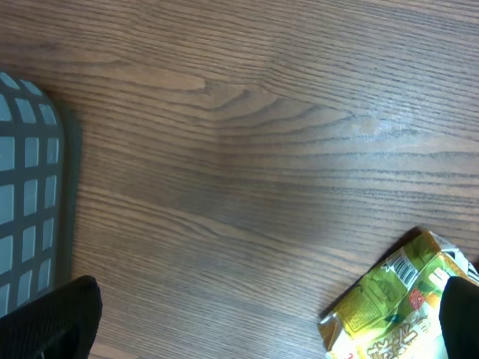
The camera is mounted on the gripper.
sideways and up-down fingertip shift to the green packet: 9.2 centimetres to the right and 14.5 centimetres down.
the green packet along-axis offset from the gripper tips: 11.0 centimetres.
